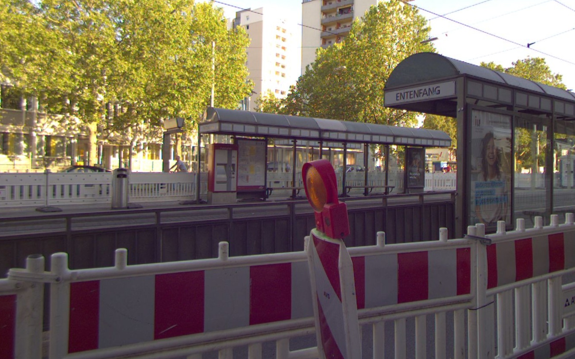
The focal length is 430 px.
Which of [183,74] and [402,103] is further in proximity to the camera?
[183,74]

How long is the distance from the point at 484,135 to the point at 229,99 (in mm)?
34925

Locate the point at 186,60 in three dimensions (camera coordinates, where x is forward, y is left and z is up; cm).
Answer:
(3313, 772, 885)

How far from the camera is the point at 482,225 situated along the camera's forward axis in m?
6.49

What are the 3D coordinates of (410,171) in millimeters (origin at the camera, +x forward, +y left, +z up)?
(20646, -6011, 398)

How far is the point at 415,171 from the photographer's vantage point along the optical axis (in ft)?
68.4

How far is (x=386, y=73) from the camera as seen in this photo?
7.29 meters

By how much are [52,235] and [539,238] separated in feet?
30.4

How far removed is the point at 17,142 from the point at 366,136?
33.3 meters

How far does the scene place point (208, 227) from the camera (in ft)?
31.9

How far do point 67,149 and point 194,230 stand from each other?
37.1 m

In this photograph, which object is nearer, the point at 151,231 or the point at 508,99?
the point at 508,99

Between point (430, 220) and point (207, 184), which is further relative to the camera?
point (207, 184)

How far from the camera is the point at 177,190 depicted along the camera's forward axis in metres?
14.6

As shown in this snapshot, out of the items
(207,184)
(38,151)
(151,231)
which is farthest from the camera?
(38,151)

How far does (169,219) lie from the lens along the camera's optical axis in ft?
36.8

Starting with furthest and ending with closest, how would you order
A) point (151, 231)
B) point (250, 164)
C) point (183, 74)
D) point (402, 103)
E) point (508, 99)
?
1. point (183, 74)
2. point (250, 164)
3. point (151, 231)
4. point (402, 103)
5. point (508, 99)

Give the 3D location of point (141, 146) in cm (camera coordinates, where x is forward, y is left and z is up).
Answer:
(5094, 1697, 375)

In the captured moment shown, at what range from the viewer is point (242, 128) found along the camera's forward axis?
13.7 metres

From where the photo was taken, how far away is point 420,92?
6.74 m

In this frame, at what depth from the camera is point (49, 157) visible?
39.6m

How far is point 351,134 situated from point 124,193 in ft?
27.3

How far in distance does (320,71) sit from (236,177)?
4094cm
